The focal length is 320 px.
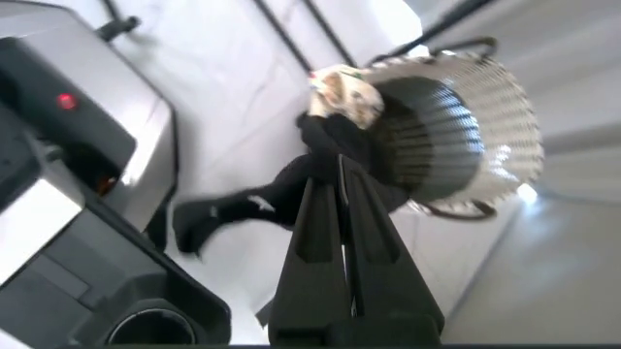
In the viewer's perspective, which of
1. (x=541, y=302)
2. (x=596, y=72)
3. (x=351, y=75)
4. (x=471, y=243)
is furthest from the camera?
(x=471, y=243)

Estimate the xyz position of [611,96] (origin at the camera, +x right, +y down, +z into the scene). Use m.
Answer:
(0.848, -0.217, 0.861)

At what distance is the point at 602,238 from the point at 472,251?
1.351 feet

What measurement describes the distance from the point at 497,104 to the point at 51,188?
839mm

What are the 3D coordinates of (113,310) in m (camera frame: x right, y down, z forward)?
(-0.207, 0.145, 0.326)

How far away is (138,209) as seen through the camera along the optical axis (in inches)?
22.36

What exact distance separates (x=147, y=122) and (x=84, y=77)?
12.5 centimetres

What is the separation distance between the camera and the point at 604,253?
1023mm

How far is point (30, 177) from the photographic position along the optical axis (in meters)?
0.313

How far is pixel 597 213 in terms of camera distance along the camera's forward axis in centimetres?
114.0

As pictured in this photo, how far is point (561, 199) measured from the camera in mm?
1271

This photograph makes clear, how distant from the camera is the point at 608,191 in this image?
44.30 inches

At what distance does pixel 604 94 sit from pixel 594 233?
1.703 ft

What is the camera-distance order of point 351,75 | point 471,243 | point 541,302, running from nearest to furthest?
point 351,75 → point 541,302 → point 471,243

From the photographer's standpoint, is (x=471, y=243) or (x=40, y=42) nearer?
(x=40, y=42)

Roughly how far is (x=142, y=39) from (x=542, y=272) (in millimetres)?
1464

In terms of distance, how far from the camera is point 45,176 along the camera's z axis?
1.023 feet

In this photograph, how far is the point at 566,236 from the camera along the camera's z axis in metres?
1.140

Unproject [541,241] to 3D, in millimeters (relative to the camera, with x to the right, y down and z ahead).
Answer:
(891, 259, 1177)

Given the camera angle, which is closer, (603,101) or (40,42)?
(40,42)

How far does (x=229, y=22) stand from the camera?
35.04 inches

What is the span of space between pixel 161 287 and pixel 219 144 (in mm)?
571

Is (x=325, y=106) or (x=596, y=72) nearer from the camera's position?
(x=325, y=106)
